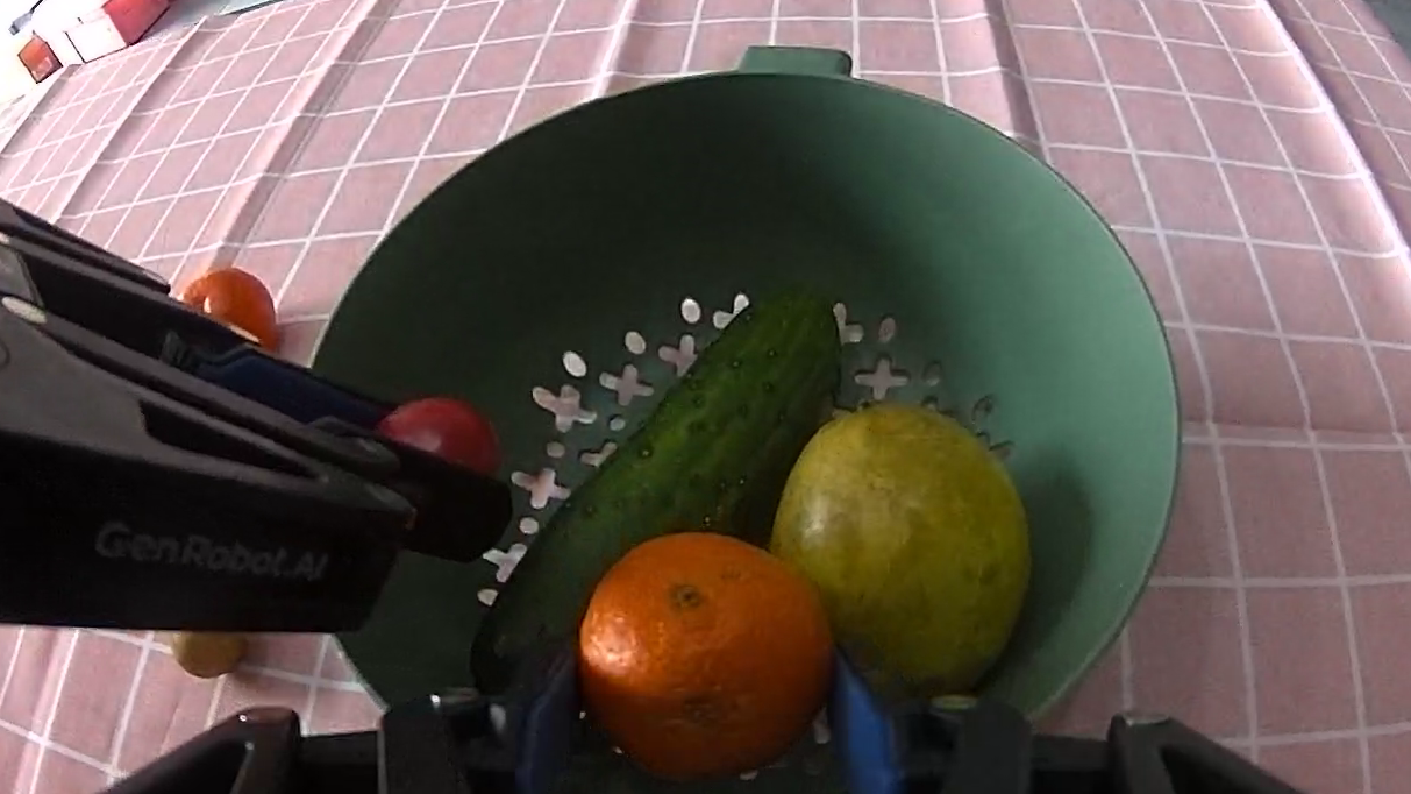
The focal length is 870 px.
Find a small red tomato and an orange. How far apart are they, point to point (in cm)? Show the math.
Small red tomato: pixel (444, 429), depth: about 17.1 cm
Orange: pixel (704, 644), depth: about 12.5 cm
Difference across the image: about 6.2 cm
Depth difference = 17.1 - 12.5 = 4.6 cm
Straight-line distance = sqrt(difference across the image^2 + depth difference^2) = sqrt(6.2^2 + 4.6^2) = 7.7 cm
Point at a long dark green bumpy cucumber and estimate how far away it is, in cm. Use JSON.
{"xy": [710, 460], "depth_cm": 20.9}
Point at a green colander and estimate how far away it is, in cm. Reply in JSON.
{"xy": [555, 286], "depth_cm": 25.4}
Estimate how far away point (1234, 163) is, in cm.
29.7
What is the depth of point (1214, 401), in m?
0.24
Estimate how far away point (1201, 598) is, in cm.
21.3
